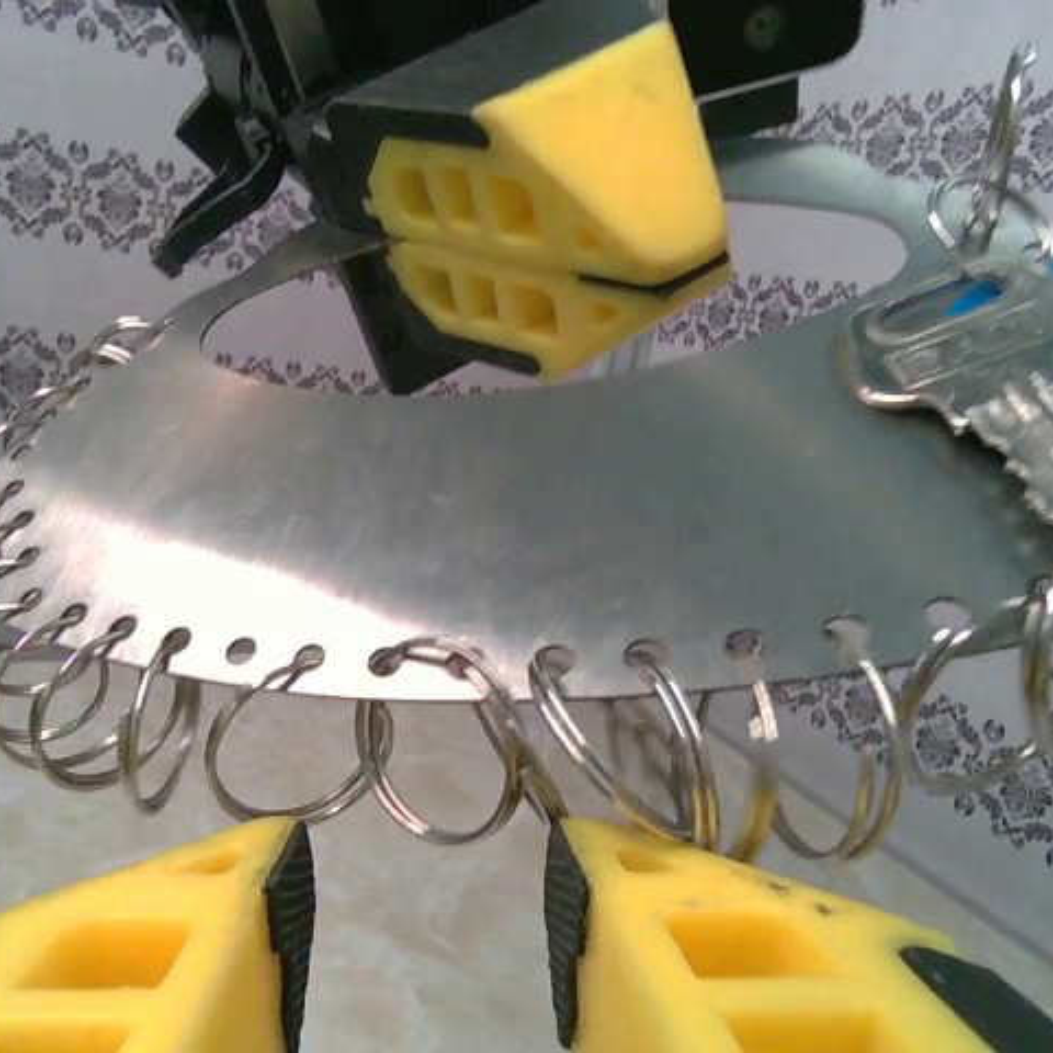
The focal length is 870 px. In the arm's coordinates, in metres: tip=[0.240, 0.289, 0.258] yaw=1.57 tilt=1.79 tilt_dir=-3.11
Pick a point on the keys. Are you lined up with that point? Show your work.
Keys: at (1010, 395)
Where the gripper would land if it went straight down: (434, 861)
Offset right in the image: about 0.054 m
Offset up in the image: about 0.011 m
Image right, in the arm's axes = (cos(yaw), sin(yaw)) = (cos(1.57), sin(1.57)) = (0.001, 1.000)
Image up, in the arm's axes = (-sin(yaw), cos(yaw)) = (-1.000, 0.001)
Move = offset right * image right + offset up * image up = 0.054 * (0.001, 1.000) + 0.011 * (-1.000, 0.001) = (-0.011, 0.054) m
New position = tip + move = (0.240, 0.289) + (-0.011, 0.054) = (0.229, 0.343) m
Distance to move = sqrt((-0.011)^2 + 0.054^2) = 0.055 m
Lined up (within 0.02 m)? 0.055 >= 0.02, so no
